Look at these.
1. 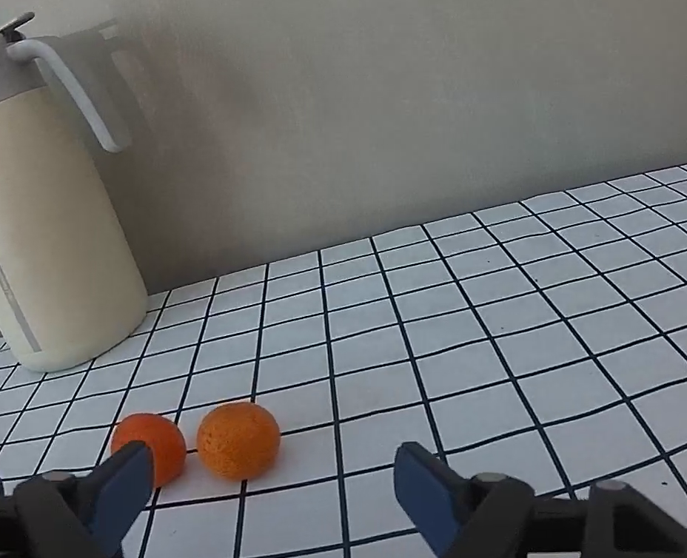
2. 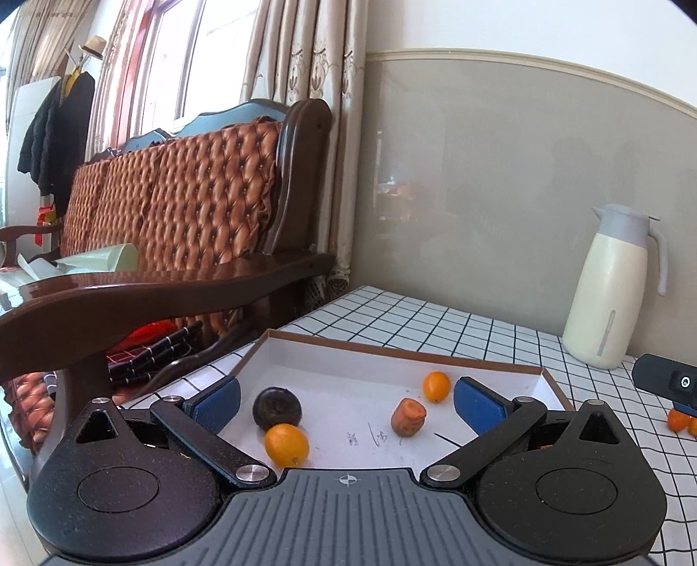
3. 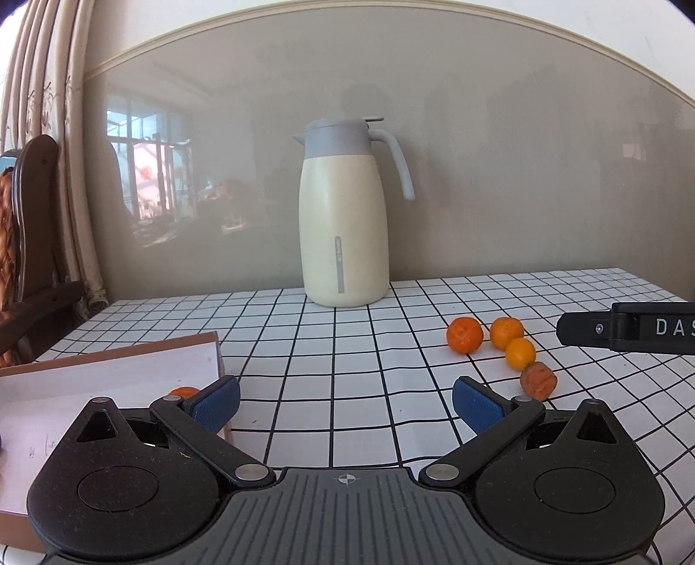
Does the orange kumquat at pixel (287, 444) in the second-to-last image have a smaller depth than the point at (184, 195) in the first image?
yes
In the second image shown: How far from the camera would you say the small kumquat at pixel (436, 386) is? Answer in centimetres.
32.1 cm
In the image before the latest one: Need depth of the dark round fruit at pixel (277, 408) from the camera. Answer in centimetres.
26.0 cm
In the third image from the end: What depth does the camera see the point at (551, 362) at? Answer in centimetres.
27.4 cm
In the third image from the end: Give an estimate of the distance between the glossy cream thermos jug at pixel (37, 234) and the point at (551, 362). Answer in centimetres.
34.7 cm
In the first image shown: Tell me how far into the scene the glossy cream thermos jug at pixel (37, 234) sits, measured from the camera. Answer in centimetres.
35.5 cm
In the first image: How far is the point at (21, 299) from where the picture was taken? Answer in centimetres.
36.0 cm
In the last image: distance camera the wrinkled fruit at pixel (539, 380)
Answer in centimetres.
22.7 cm
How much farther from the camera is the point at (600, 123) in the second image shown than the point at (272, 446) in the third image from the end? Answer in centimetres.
17.7 cm
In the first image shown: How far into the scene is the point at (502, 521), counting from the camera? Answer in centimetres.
7.7 cm
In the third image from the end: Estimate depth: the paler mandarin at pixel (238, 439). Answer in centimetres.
23.3 cm
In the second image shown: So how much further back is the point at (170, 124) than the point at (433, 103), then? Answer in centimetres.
54.2 cm
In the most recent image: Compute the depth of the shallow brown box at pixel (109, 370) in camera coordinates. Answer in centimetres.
26.2 cm
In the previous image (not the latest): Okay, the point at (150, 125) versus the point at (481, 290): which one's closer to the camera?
the point at (481, 290)
